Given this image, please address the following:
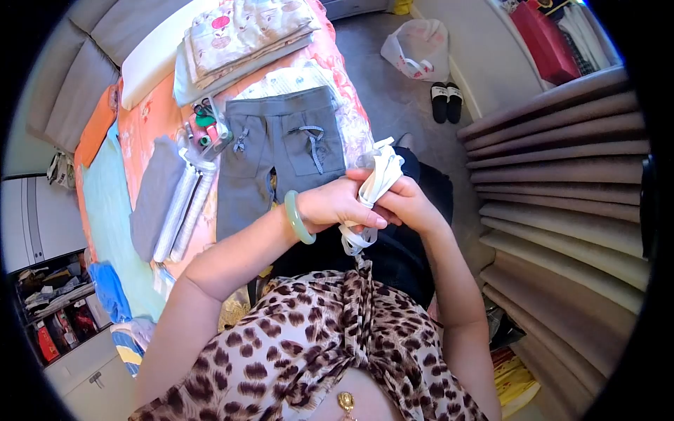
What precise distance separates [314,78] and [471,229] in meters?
1.079

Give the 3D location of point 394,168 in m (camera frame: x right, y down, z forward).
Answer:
(0.086, -0.053, 0.268)

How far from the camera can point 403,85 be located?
3.113 feet

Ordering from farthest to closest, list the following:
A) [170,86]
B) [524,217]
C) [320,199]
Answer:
[524,217], [170,86], [320,199]

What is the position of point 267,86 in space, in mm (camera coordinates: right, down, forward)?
(-152, -306, 458)

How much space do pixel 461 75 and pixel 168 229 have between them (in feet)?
4.874

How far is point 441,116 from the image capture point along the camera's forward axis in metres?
0.952

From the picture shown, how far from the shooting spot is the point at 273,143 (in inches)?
18.41

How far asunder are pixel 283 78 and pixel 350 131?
0.704 feet

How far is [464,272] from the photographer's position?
27.5 cm

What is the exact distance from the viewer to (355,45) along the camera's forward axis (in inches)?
36.28

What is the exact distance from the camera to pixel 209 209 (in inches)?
21.06

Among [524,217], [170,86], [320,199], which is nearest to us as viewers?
[320,199]

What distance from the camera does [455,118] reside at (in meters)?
0.956

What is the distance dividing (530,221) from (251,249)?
1.001m

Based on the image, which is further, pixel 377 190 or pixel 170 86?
pixel 170 86

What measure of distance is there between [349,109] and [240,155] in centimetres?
28.4

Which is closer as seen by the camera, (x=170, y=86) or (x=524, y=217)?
(x=170, y=86)

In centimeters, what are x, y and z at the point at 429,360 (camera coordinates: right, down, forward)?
(12.2, 18.3, 19.2)

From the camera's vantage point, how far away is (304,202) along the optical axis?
26.1 cm

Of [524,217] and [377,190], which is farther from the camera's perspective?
[524,217]

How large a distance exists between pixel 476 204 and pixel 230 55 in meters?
1.220

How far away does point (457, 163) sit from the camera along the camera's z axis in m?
0.980
